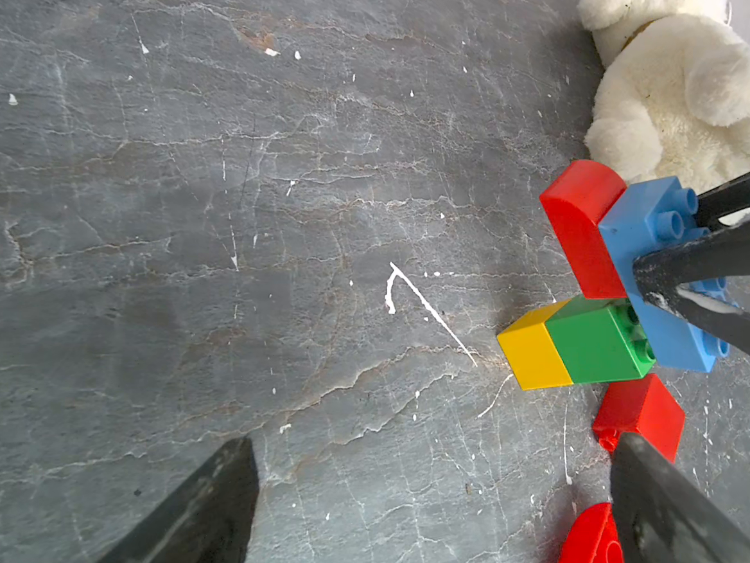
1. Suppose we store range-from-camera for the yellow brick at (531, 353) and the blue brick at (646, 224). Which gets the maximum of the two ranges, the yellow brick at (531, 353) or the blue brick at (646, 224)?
the yellow brick
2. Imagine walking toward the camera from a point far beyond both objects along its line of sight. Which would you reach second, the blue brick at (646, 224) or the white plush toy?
the blue brick
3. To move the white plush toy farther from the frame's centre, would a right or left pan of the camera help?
left
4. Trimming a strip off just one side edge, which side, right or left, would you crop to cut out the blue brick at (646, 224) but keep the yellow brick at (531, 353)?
right
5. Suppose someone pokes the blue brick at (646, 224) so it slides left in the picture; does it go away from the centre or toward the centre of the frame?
toward the centre
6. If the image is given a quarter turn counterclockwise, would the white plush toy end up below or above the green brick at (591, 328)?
above
